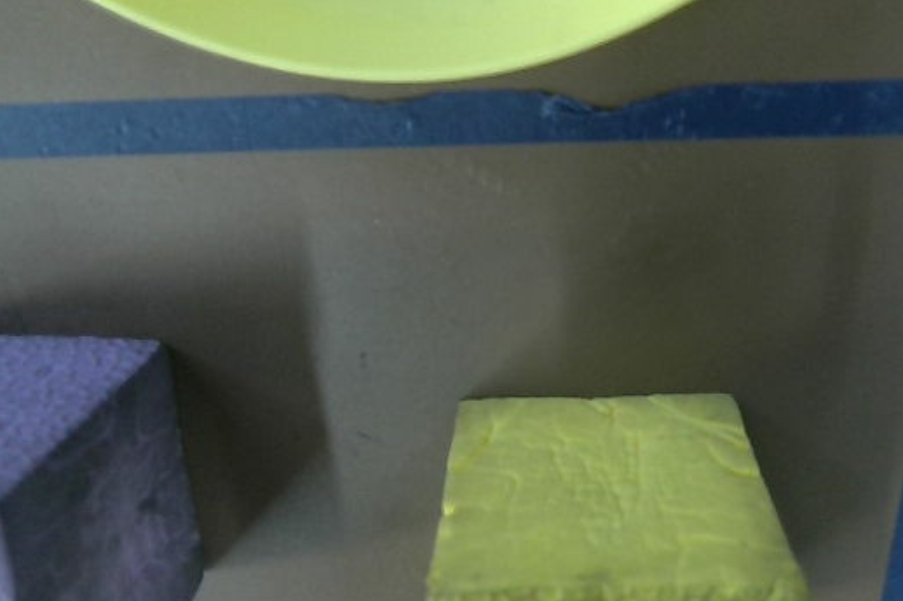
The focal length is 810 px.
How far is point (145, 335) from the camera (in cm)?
16.6
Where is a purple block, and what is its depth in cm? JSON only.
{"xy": [91, 549], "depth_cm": 13.9}
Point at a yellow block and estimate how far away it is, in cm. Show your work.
Pixel: (617, 587)
Opposite edges: (431, 572), (799, 572)
Size in pixels = 799 − 431 = 368 px
Physical size ≈ 5.5 cm
Depth = focal length × physical size / size in pixels = 810 × 5.5 / 368 = 12.1 cm
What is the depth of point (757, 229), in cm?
15.7
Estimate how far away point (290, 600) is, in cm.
19.4
